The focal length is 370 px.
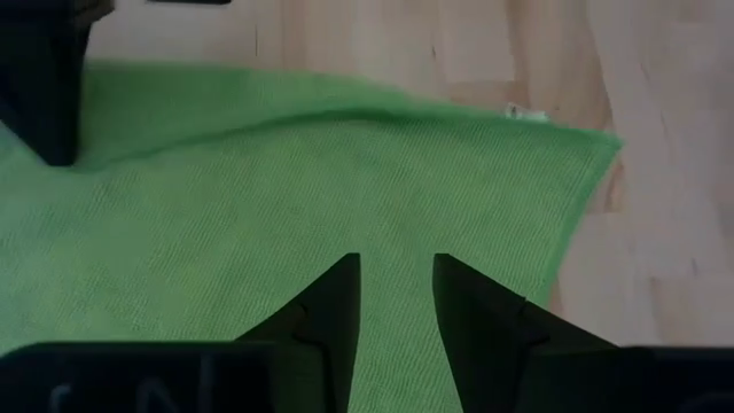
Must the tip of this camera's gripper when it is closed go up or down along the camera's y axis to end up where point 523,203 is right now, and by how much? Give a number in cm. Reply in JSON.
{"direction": "up", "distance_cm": 2.2}

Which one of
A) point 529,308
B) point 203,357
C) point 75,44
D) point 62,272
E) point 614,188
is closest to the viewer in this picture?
point 203,357

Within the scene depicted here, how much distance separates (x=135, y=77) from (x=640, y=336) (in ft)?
0.967

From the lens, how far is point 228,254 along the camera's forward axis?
0.181m

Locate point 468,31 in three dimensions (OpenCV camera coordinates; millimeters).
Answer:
(58, -104, 216)

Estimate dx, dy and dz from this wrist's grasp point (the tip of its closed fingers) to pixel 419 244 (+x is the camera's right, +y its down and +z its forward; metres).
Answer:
(0.014, -0.002, 0.077)

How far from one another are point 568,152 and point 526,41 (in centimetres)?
7.0

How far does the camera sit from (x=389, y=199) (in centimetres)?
19.1

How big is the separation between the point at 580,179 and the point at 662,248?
54 millimetres

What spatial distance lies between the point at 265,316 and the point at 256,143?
8.8cm

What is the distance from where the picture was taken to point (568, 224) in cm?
19.2

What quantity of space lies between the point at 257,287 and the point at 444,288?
0.113 m

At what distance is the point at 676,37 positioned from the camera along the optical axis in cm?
22.1

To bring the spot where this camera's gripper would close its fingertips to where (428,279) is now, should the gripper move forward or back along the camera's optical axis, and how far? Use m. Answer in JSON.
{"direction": "forward", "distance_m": 0.073}

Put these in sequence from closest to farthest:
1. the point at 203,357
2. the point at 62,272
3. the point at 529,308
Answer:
the point at 203,357
the point at 529,308
the point at 62,272

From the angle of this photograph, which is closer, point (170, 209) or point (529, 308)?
point (529, 308)

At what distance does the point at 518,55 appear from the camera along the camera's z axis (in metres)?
0.214

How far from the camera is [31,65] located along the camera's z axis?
14.5cm

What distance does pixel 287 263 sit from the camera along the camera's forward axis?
0.182 metres

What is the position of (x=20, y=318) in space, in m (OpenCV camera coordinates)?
(-0.163, 0.050, 0.171)

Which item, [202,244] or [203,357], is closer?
[203,357]

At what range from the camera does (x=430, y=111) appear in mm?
203

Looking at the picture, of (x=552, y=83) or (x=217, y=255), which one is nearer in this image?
(x=217, y=255)

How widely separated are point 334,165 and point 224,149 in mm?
58

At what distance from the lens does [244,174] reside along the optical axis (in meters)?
0.191

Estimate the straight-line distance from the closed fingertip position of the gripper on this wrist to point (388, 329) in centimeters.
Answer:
7.7

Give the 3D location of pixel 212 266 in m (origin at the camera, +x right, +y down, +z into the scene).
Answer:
(-0.076, 0.027, 0.180)
